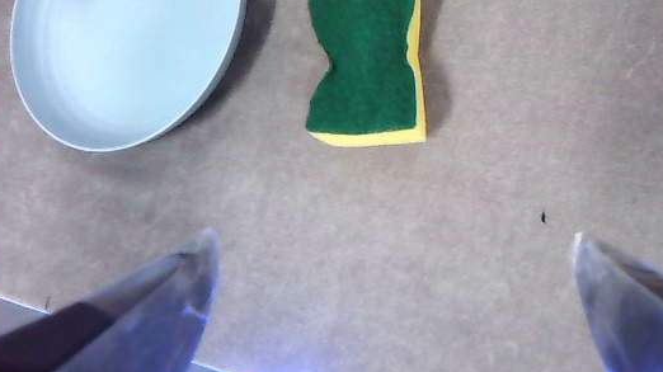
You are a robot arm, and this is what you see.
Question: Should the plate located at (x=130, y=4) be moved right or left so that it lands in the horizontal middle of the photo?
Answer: right

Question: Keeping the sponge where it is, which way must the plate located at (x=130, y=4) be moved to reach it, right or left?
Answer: right

